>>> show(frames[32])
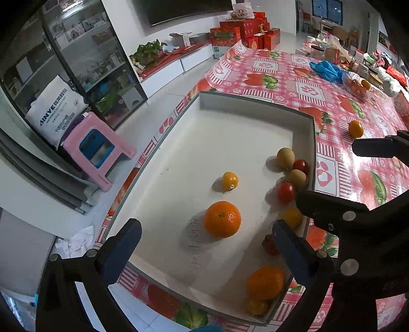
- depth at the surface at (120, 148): 93.8 cm
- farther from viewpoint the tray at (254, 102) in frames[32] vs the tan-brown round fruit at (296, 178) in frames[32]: the tray
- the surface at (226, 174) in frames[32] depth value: 19.1 cm
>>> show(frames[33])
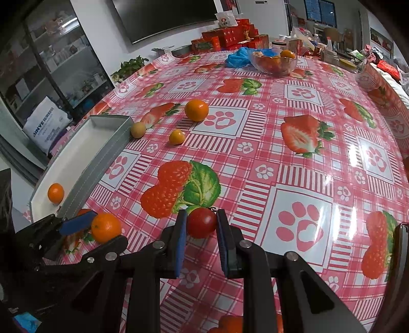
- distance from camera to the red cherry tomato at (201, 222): 11.0 cm
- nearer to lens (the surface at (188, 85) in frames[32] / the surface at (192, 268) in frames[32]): the surface at (192, 268) in frames[32]
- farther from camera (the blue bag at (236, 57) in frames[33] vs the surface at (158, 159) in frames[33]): the blue bag at (236, 57) in frames[33]
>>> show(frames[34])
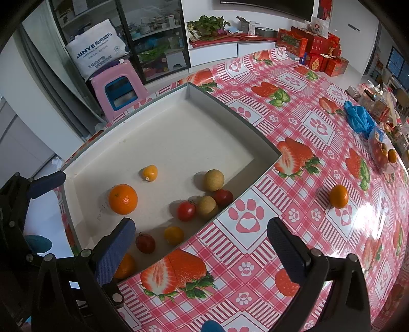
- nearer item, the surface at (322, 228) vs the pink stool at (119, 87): the surface at (322, 228)
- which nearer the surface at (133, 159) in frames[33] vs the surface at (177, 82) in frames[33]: the surface at (133, 159) in frames[33]
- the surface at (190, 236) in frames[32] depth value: 17.8 cm
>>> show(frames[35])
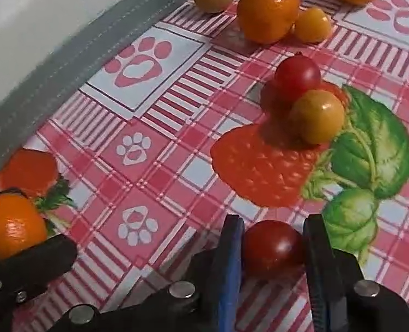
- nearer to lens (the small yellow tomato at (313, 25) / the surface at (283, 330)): the surface at (283, 330)
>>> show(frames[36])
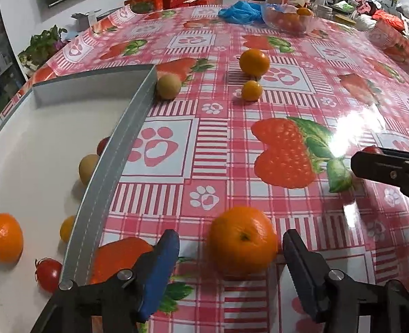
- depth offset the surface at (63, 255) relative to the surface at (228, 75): -11.9 cm
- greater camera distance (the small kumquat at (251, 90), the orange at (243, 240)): the small kumquat
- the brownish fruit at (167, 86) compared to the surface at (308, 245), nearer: the surface at (308, 245)
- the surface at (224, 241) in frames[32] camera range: 16.9 cm
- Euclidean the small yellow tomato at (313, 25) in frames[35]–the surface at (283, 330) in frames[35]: 15.3 cm
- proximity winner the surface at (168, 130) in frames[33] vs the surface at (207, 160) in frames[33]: the surface at (207, 160) in frames[33]
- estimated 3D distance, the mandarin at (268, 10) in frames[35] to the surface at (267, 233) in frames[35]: 11.5 cm
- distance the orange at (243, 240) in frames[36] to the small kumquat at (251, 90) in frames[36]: 15.0 cm
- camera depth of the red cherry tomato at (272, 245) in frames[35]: 11.1 cm
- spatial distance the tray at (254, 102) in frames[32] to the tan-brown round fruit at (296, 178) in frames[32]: 14.7 cm
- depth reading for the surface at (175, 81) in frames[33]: 37.0 cm
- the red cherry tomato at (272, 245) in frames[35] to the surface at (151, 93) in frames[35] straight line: 11.3 cm
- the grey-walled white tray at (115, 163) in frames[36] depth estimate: 14.7 cm
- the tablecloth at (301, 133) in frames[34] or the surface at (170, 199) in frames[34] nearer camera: the surface at (170, 199) in frames[34]
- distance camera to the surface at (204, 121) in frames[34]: 25.5 cm
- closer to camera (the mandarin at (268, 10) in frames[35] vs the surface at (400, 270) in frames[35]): the surface at (400, 270) in frames[35]
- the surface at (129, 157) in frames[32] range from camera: 104.5 cm
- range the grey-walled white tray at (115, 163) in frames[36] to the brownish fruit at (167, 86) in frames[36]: 9.6 cm
